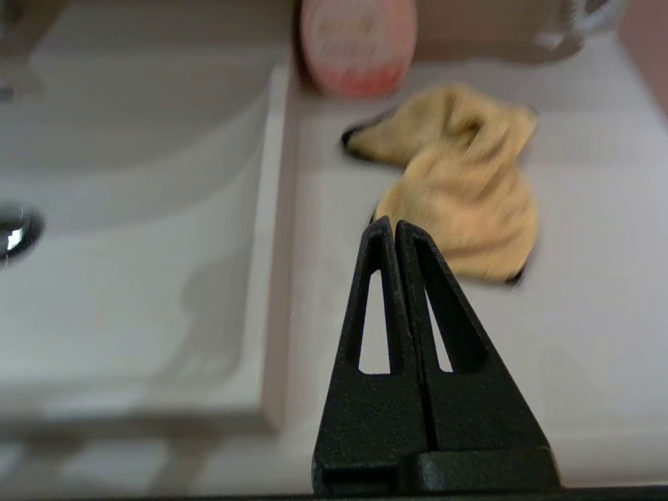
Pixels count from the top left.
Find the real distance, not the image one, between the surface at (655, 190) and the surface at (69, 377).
51.1 centimetres

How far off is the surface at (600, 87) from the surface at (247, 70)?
36.6 centimetres

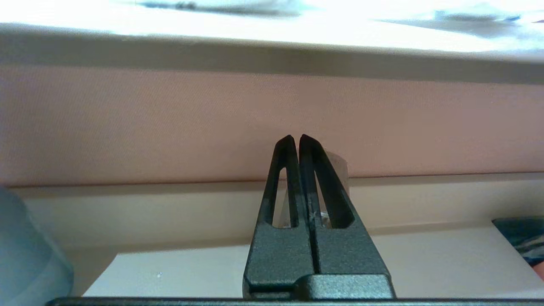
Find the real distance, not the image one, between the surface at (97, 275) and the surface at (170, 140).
17.4 centimetres

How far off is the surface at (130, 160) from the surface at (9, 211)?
9.3 centimetres

